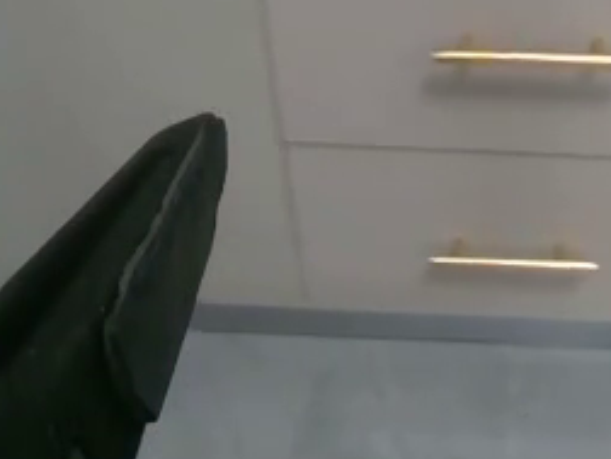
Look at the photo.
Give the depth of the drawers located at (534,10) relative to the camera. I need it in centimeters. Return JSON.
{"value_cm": 55.8}
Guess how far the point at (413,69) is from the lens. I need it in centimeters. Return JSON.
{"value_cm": 61.3}
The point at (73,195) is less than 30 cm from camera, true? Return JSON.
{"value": false}
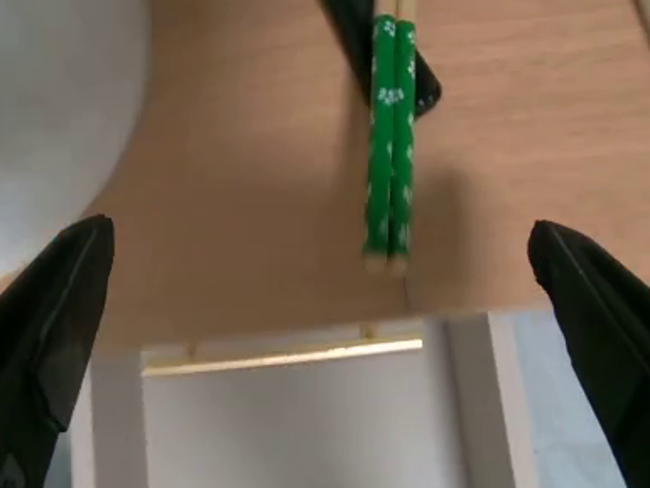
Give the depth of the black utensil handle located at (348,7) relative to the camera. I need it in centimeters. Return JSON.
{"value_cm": 18.2}
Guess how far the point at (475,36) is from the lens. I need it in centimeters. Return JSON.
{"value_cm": 18.3}
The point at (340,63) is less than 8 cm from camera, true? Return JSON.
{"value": false}
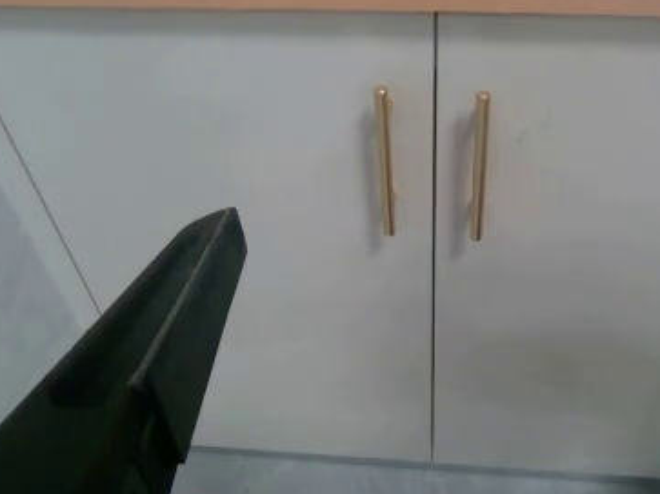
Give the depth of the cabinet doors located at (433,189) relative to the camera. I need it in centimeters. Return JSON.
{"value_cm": 53.2}
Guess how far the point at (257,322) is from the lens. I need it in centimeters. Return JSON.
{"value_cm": 69.9}
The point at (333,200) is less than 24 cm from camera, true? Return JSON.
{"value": false}
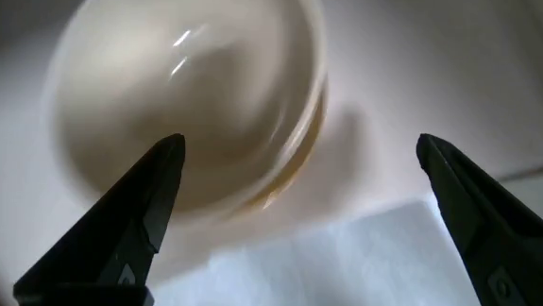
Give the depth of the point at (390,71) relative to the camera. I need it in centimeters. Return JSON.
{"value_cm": 46.4}
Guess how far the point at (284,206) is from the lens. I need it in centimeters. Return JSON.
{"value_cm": 47.5}
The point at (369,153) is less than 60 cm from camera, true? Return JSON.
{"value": true}
